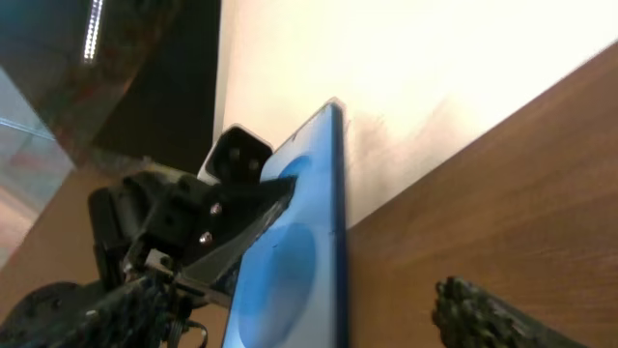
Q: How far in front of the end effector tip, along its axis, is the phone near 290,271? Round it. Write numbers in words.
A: Three centimetres.
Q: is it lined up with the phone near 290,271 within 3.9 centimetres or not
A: Yes.
